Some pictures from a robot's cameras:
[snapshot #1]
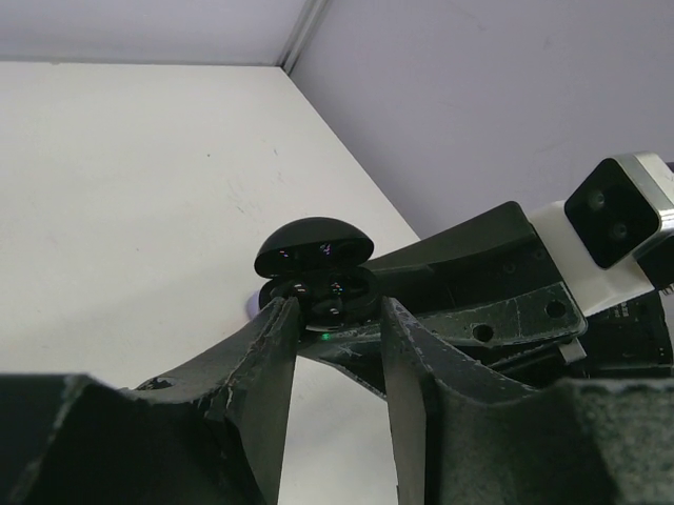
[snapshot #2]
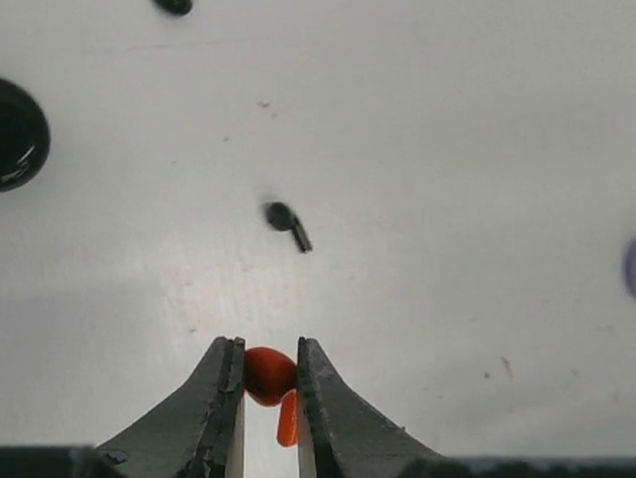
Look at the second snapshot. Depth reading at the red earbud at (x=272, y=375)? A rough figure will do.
about 6 in
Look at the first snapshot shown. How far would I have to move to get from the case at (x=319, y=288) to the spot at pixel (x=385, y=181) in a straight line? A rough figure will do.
about 26 in
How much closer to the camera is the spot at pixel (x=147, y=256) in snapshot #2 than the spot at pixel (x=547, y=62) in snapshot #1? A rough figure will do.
12 in
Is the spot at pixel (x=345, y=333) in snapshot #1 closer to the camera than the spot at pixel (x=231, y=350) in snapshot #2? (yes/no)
no
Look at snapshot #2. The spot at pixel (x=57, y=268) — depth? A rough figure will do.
about 10 in
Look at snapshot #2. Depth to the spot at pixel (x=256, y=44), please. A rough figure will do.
about 12 in
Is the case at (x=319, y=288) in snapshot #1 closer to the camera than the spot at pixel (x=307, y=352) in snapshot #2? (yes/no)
no
